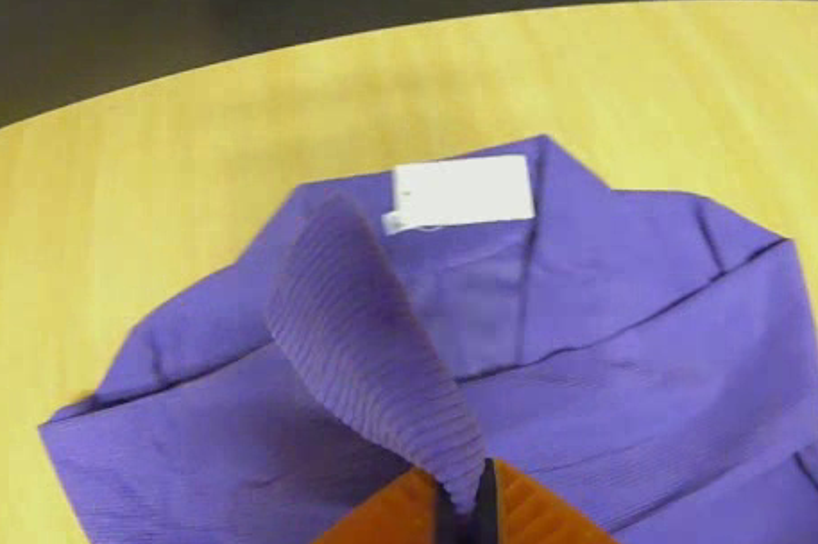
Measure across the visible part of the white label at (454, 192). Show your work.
True size ≈ 9.6 cm
Opposite edges: (393, 199), (530, 185)
Size in the image = √((530 - 393)² + (199 - 185)²) = 138 px
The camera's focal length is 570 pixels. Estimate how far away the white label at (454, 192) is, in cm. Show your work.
Distance from the camera = focal length · true size / size in the image = 570 · 9.6 / 138 = 39.7 cm
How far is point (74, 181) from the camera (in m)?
0.404
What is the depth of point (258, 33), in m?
0.417
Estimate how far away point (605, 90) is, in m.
0.447
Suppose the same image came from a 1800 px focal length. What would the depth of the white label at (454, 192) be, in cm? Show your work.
Distance from the camera = focal length · true size / size in the image = 1800 · 9.6 / 138 = 125.2 cm
